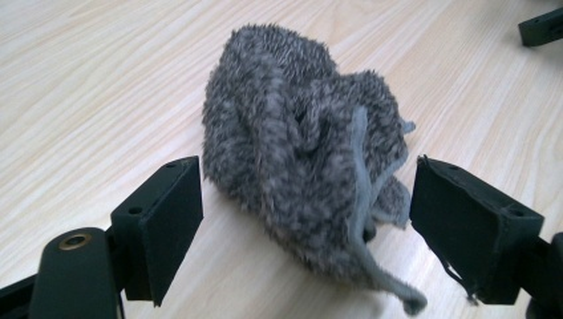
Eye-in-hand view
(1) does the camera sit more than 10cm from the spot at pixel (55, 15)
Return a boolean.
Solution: True
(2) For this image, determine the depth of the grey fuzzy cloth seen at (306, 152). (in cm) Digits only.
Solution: 12.3
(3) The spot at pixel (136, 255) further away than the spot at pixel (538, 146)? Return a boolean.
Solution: False
